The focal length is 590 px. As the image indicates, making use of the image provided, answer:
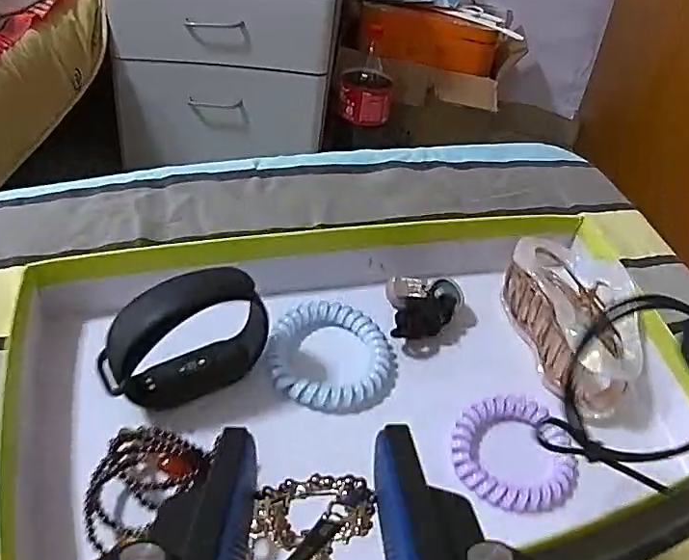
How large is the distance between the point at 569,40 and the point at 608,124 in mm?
258

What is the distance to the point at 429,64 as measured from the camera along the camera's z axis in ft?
3.752

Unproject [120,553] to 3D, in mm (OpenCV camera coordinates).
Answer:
(-32, 40, 76)

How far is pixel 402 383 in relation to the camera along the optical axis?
248mm

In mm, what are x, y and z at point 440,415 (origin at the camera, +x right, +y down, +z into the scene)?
(40, 56, 238)

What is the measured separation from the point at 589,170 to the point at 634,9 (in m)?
0.936

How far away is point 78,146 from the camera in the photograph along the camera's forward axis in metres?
1.089

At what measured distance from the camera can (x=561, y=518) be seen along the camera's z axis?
0.209 meters

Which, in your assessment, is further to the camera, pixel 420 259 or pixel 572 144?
pixel 572 144

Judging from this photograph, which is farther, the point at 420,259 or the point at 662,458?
the point at 420,259

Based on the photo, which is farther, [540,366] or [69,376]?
[540,366]

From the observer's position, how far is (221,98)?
3.262 ft

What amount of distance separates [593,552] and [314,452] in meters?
0.119

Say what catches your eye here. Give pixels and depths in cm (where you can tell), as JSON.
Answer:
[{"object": "purple coil tie", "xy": [514, 453]}, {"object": "lime-green tray", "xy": [10, 400], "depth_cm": 18.3}, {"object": "blue coil hair tie", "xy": [332, 344]}, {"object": "black wristband", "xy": [185, 337]}, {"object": "small black clip", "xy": [422, 315], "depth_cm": 25.6}]

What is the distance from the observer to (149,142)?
1.059 m

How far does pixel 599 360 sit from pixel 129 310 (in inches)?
7.06

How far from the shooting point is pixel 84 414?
213 mm

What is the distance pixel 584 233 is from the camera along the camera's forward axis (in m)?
0.299
